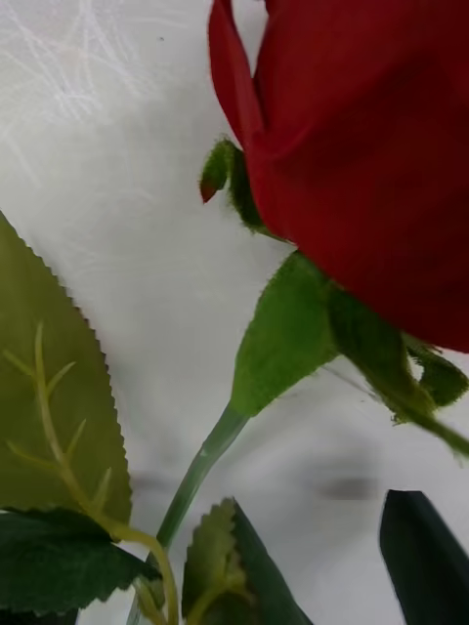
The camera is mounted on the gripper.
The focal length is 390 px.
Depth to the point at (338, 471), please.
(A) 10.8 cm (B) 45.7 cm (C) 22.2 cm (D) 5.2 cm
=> (A) 10.8 cm
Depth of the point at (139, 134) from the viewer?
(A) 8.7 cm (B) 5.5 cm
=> (A) 8.7 cm
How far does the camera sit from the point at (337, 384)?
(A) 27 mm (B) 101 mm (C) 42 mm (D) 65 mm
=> (B) 101 mm
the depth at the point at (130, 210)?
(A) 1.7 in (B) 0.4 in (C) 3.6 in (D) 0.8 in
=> (C) 3.6 in
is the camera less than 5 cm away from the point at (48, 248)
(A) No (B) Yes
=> (A) No
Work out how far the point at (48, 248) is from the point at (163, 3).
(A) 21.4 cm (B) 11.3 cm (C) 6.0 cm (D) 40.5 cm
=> (C) 6.0 cm
